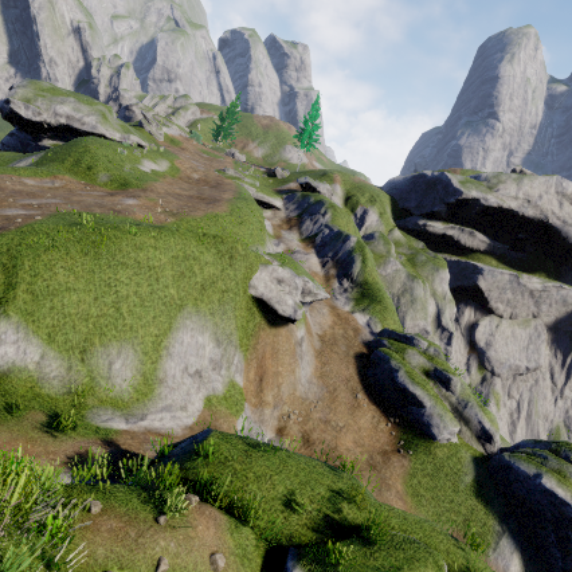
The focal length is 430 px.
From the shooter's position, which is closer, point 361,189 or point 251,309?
point 251,309

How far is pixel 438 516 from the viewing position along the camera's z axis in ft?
64.8

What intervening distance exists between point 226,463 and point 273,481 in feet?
4.07

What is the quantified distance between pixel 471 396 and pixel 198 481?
62.6 feet

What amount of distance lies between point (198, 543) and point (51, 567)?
8.93ft

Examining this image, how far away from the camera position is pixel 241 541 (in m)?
8.73

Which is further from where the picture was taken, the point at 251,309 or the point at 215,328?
the point at 251,309

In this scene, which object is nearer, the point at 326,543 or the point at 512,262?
the point at 326,543

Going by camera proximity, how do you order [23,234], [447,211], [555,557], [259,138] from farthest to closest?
[259,138], [447,211], [555,557], [23,234]

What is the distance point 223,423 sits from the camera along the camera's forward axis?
18.5 metres

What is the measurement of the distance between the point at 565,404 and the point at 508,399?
7.74m

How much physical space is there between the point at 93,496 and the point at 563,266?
70.5 metres

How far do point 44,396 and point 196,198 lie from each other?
2057 centimetres

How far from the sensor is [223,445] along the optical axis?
10.9 m

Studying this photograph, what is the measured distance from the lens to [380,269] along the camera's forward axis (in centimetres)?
4683

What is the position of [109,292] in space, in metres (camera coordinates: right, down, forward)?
(-7.29, 0.26, 17.50)

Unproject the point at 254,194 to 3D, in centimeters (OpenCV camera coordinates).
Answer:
(-330, -938, 4425)

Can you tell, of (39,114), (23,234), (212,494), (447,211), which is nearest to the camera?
(212,494)

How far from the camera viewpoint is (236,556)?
8.45m

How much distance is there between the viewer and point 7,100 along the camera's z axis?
3868 centimetres

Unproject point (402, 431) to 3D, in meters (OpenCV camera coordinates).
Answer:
(6.16, 7.79, 22.86)

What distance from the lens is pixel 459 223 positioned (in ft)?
186

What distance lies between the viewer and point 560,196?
55.6m
